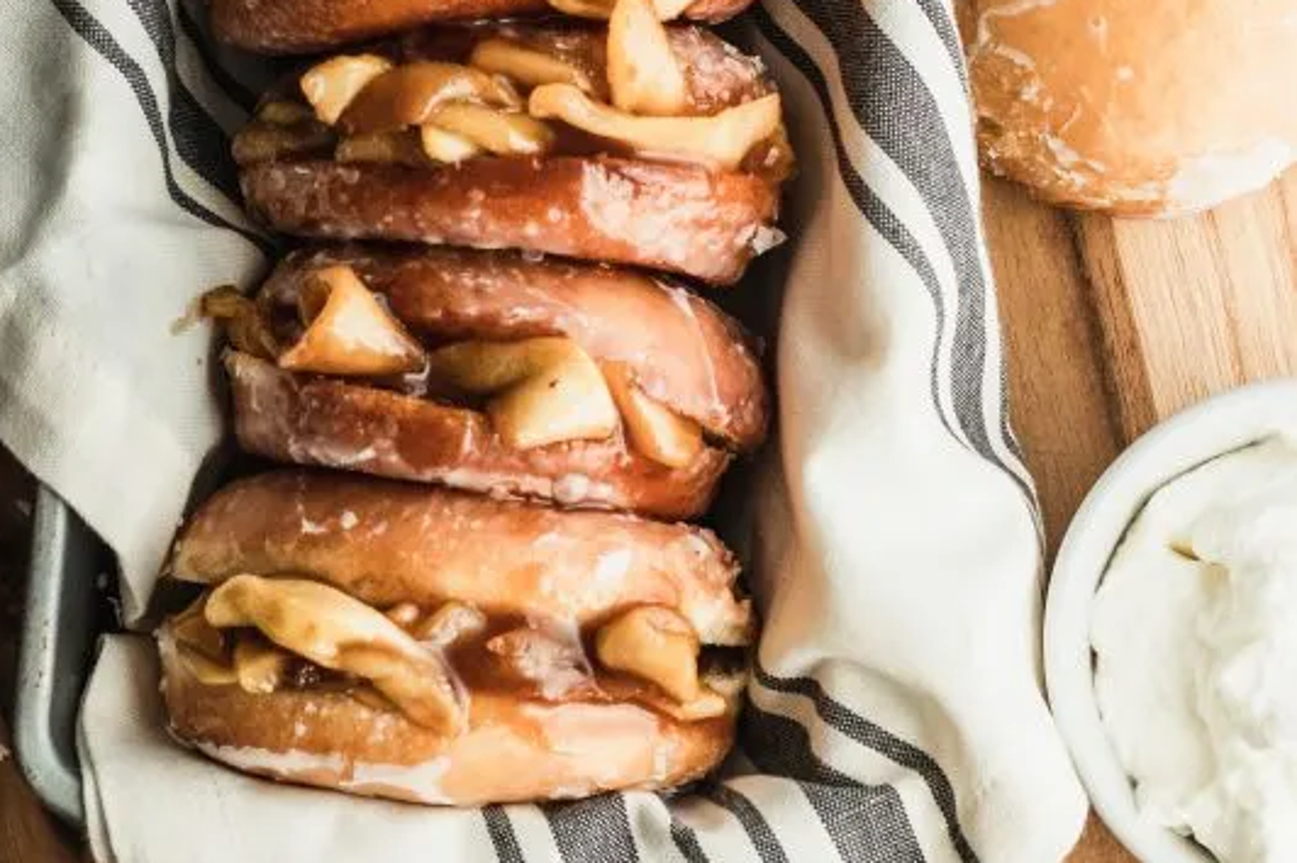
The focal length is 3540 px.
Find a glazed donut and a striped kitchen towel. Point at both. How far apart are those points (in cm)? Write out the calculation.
Glazed donut: at (449, 642), depth ≈ 54.4 cm
Striped kitchen towel: at (149, 218), depth ≈ 57.6 cm
Gap across the image ≈ 8.1 cm
Depth gap = 57.6 - 54.4 = 3.2 cm
Straight-line distance = √(gap across the image² + depth gap²) = √(8.1² + 3.2²) = 8.7 cm
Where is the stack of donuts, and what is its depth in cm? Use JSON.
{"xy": [479, 159], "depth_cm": 54.4}
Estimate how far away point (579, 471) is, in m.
0.547
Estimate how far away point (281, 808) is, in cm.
56.1
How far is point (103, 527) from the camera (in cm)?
57.1
